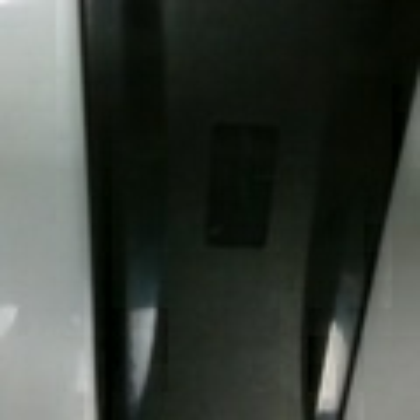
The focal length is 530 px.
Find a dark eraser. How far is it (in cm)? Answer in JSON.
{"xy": [239, 183], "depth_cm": 8.3}
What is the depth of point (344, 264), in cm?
9.0
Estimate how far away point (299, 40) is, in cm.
7.4
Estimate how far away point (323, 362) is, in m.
0.099
